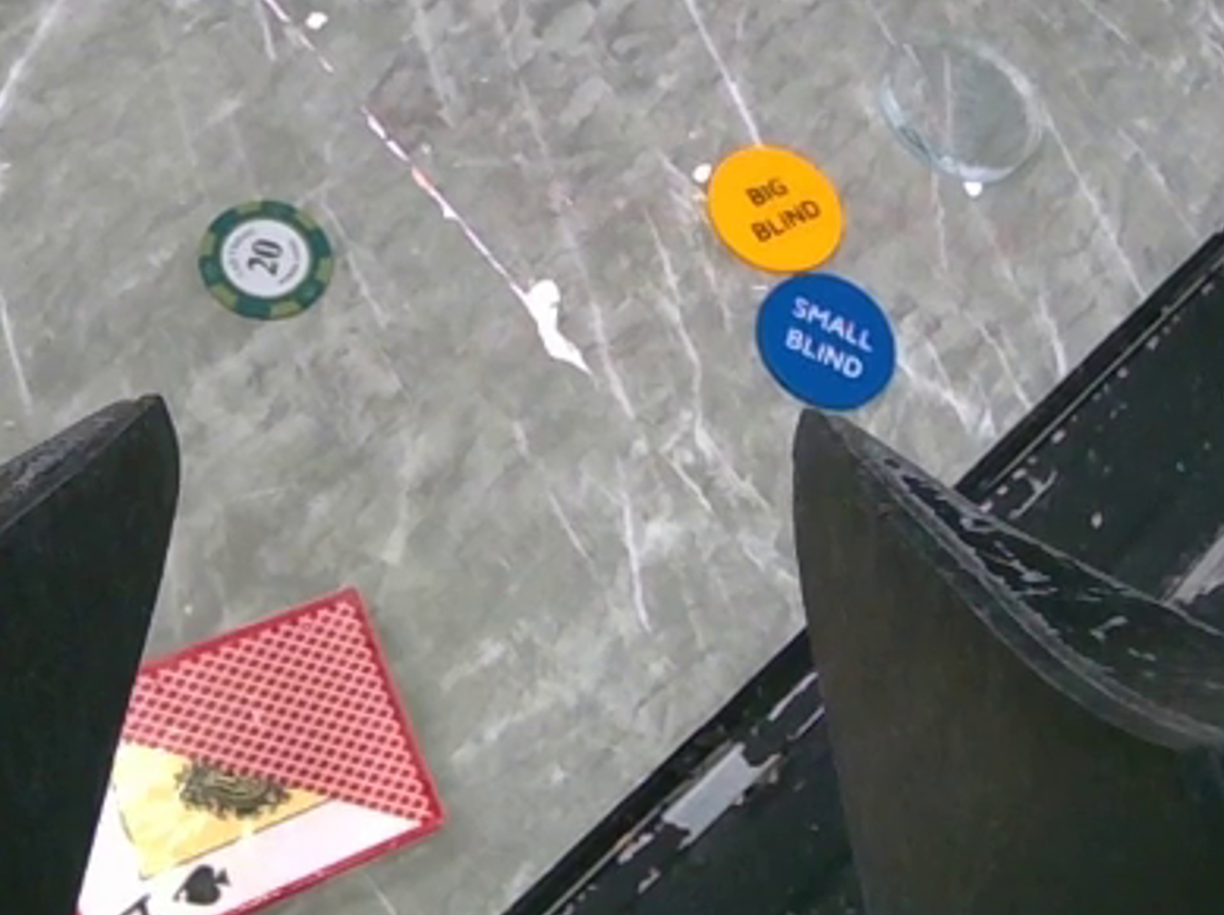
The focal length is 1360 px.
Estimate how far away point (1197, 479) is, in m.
0.463
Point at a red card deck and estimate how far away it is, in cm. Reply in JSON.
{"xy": [259, 775], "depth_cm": 33.2}
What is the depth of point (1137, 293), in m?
0.494
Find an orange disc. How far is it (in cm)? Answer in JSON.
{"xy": [772, 205], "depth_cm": 47.1}
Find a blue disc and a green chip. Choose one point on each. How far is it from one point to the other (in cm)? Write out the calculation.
Blue disc: pixel (825, 341), depth: about 45.1 cm
Green chip: pixel (265, 259), depth: about 41.8 cm
Difference in the image plane: about 18.1 cm
Depth difference = 45.1 - 41.8 = 3.3 cm
Straight-line distance = sqrt(difference in the image plane^2 + depth difference^2) = sqrt(18.1^2 + 3.3^2) = 18.4 cm
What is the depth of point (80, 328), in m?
0.395
